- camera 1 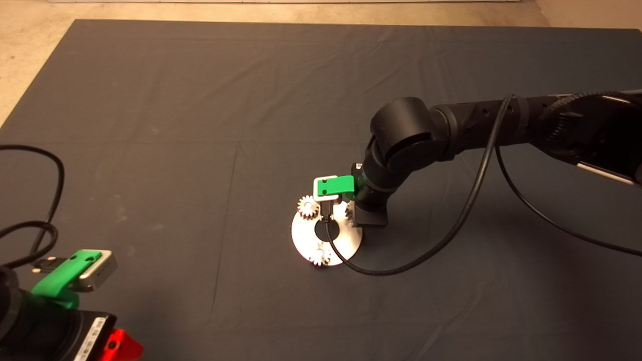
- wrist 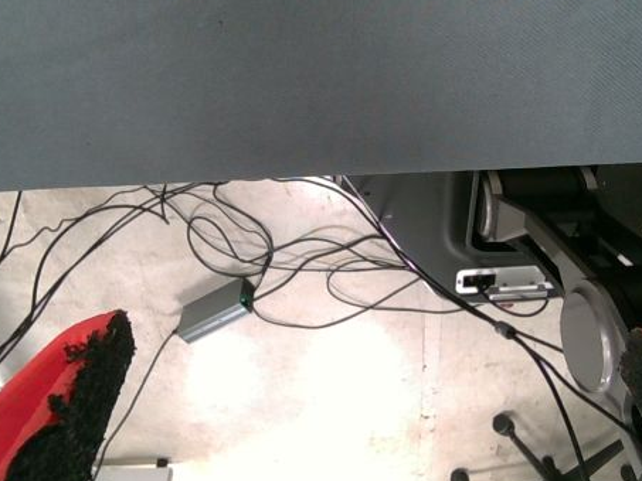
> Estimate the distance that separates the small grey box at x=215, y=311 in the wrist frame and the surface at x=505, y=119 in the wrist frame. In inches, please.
About 51in apart.
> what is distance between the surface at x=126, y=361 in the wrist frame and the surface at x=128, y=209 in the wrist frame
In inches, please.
approx 50in
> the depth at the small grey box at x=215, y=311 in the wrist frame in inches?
Close to 56in.
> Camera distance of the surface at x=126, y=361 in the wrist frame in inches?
The depth is 4in.
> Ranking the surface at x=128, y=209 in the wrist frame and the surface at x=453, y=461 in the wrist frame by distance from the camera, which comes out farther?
The surface at x=453, y=461 in the wrist frame sits farther back.
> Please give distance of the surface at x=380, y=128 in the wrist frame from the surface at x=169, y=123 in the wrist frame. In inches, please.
About 3in.
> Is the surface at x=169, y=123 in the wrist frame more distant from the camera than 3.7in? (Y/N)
Y
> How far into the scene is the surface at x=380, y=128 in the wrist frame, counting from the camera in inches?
Depth: 8in.
